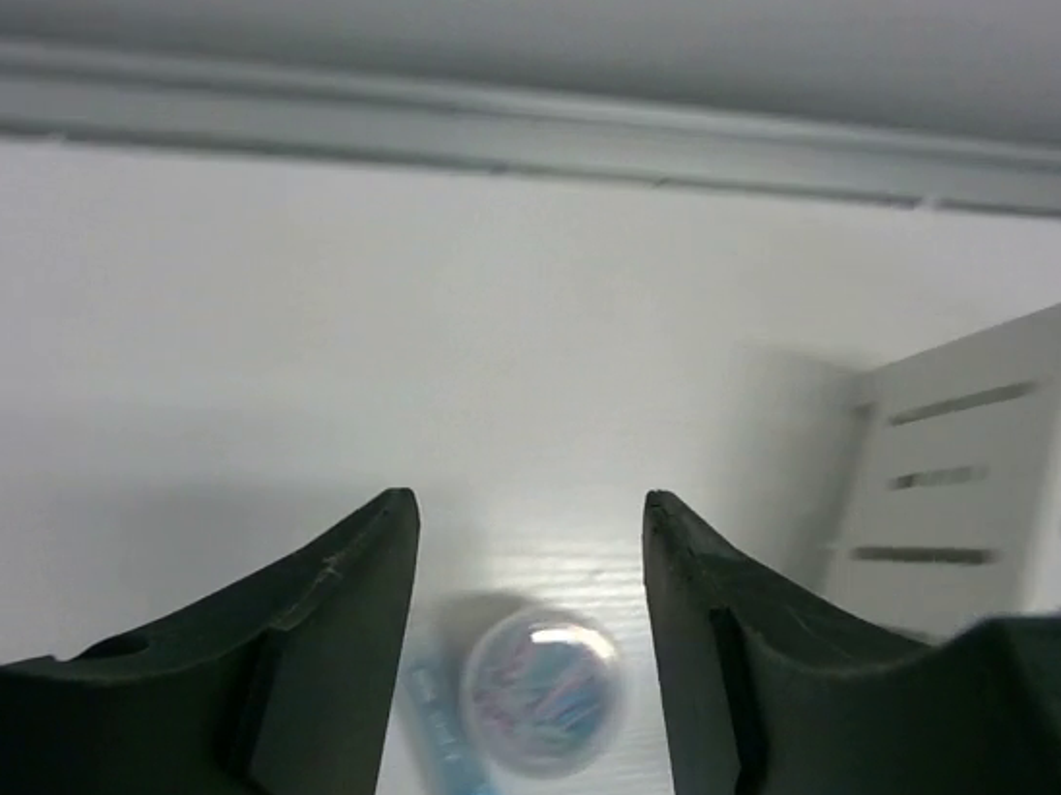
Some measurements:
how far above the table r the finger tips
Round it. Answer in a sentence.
I'd estimate 18 cm.
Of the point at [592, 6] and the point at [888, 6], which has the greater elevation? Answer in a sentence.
It's the point at [888, 6].
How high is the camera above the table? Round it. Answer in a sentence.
The camera is at 33 cm.
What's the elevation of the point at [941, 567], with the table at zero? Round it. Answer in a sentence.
Its height is 9 cm.
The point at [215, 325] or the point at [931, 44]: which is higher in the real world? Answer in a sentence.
The point at [931, 44] is higher.
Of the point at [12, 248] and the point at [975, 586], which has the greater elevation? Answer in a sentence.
It's the point at [975, 586].
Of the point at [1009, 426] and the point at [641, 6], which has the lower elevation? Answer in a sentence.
The point at [641, 6] is lower.
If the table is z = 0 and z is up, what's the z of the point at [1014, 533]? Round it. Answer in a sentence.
It's 11 cm up.
